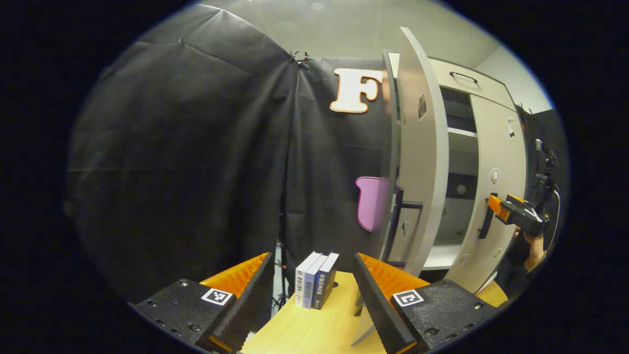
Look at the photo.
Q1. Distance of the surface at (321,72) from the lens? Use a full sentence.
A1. The surface at (321,72) has a depth from the camera of 29.4 in.

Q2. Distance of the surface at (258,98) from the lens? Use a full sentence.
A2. The surface at (258,98) has a depth from the camera of 20.1 in.

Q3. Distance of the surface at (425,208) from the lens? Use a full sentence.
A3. The surface at (425,208) has a depth from the camera of 6.1 in.

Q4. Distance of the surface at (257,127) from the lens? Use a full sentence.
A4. The surface at (257,127) has a depth from the camera of 21.2 in.

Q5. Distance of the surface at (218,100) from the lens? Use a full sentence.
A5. The surface at (218,100) has a depth from the camera of 14.2 in.

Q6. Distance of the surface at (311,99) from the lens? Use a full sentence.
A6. The surface at (311,99) has a depth from the camera of 29.9 in.

